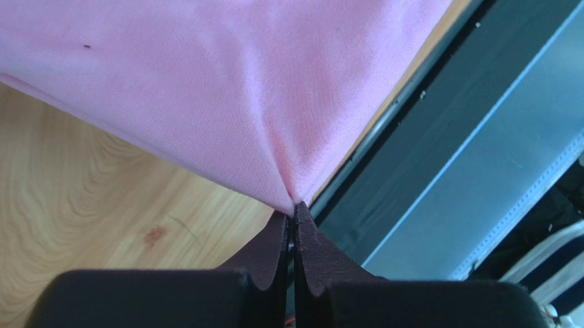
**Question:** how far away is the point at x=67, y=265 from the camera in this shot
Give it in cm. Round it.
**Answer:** The distance between the lens and the point at x=67, y=265 is 20 cm.

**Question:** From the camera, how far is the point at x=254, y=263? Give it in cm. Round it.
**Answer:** In this image, the depth of the point at x=254, y=263 is roughly 8 cm.

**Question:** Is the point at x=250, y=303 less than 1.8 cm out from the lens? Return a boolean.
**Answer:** false

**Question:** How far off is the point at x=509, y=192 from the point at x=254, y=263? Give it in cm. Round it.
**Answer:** The point at x=509, y=192 lies at a distance from the point at x=254, y=263 of about 61 cm.

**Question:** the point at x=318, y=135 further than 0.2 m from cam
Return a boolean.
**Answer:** false

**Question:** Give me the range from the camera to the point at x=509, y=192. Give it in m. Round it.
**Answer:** The estimated depth of the point at x=509, y=192 from the camera is 0.56 m.

